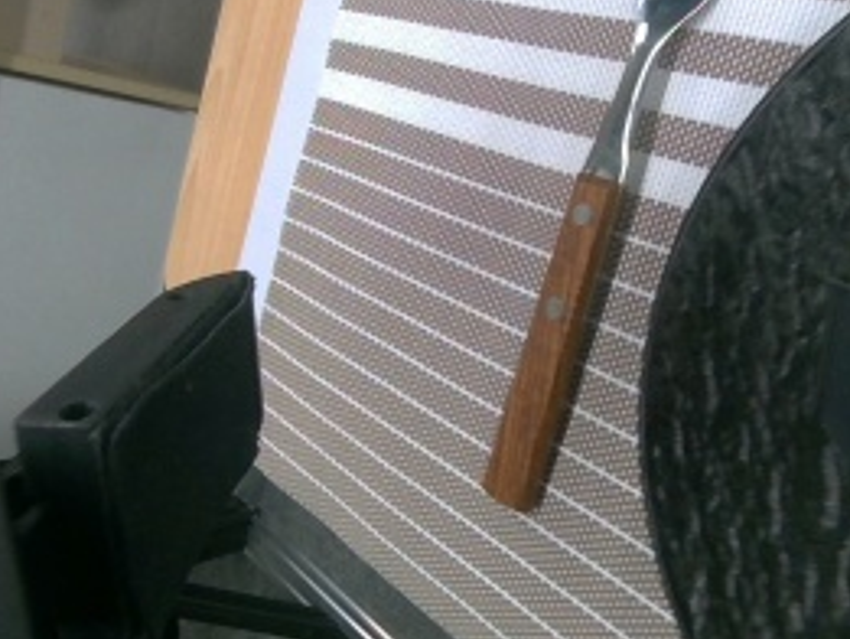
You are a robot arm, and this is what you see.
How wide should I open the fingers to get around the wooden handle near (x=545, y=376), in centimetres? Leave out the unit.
1.4
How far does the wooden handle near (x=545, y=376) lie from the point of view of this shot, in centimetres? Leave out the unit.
19.7
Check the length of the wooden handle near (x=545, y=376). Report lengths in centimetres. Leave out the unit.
9.6
